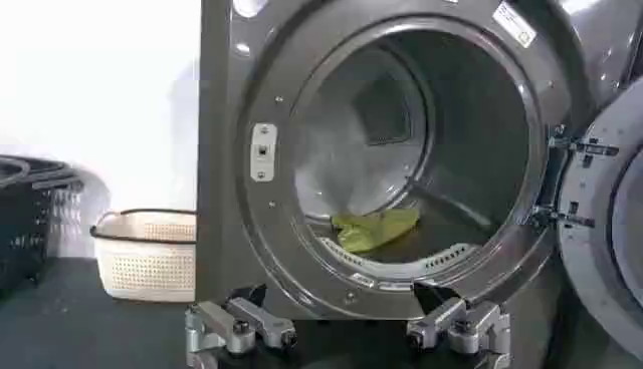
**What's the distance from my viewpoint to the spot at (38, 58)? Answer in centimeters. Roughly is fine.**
Its depth is about 7 centimeters.

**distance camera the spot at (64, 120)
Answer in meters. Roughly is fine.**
Its depth is about 0.07 meters.

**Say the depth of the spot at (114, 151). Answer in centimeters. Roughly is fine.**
Its depth is about 7 centimeters.

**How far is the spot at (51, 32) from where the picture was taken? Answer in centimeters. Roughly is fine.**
I'd estimate 6 centimeters.

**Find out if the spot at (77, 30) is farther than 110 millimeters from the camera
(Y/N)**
N

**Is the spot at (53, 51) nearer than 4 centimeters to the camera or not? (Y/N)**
N

